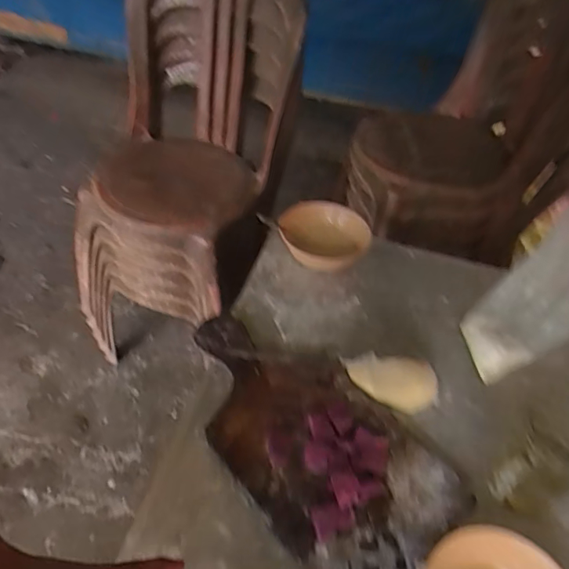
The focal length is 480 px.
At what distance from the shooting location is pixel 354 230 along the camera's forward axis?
32.43 inches

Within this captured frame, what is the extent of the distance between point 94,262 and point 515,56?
1.16 meters

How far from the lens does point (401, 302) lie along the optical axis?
2.424ft

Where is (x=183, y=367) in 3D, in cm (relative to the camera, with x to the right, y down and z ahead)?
(-32.0, 26.1, 153.0)

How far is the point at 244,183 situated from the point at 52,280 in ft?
3.26

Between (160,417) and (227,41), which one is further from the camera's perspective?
(160,417)

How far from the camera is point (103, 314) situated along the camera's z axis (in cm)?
136.9

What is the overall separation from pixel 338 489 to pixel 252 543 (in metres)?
0.10

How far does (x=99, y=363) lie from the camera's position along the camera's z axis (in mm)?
1487

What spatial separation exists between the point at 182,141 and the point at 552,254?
3.198 feet

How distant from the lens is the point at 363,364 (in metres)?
0.58

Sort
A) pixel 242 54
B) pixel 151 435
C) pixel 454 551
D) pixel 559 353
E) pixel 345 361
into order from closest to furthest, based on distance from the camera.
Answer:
pixel 454 551
pixel 345 361
pixel 559 353
pixel 242 54
pixel 151 435

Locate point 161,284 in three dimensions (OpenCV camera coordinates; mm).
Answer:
(-291, 1, 1151)

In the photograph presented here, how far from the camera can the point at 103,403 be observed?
56.01 inches

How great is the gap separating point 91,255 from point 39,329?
20.09 inches

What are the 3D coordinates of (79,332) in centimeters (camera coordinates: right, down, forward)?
(-64.2, 15.1, 151.9)

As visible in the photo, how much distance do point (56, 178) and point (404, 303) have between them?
194.6 centimetres

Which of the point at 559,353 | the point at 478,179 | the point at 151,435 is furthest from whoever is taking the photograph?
the point at 151,435

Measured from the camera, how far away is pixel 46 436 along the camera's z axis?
4.325ft

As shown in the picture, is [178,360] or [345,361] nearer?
[345,361]

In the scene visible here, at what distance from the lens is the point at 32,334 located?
1556mm

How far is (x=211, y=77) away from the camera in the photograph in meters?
1.26

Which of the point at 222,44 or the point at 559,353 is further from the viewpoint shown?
the point at 222,44
